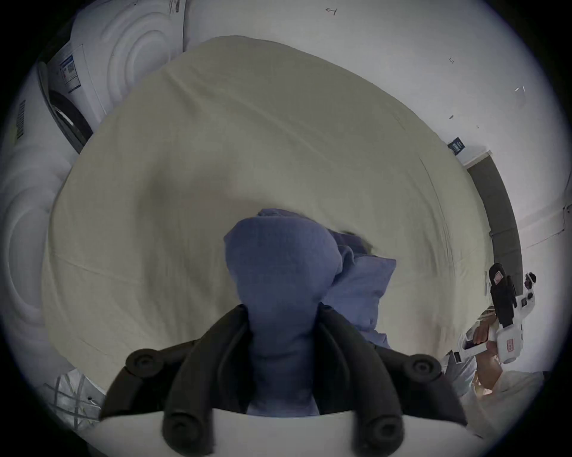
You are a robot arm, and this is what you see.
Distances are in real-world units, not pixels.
(1) What distance separates the spot at pixel (334, 90) from the spot at pixel (366, 131)?
Solution: They're about 19.5cm apart.
(2) What distance separates the spot at pixel (268, 153) from the camera?
Solution: Depth: 22.8cm.
(3) Where along the depth axis is the spot at pixel (253, 89), counting from the camera?
Solution: Its depth is about 27.4cm.
(4) quick check: the spot at pixel (334, 90) or the spot at pixel (210, 122) closer to cam?
Solution: the spot at pixel (210, 122)
(5) Please determine how far apart the spot at pixel (268, 153) and the spot at pixel (253, 89) are.
Solution: approx 19.8cm
(6) Which of the spot at pixel (366, 131) and the spot at pixel (367, 96) is at the front, depth-wise?
Solution: The spot at pixel (366, 131), it seems.
(7) What depth does the camera see the spot at pixel (410, 169) at?
Solution: The depth is 35.0cm.
(8) What's the distance between the spot at pixel (367, 96) and the spot at pixel (210, 122)?
Solution: It comes to 60.2cm.
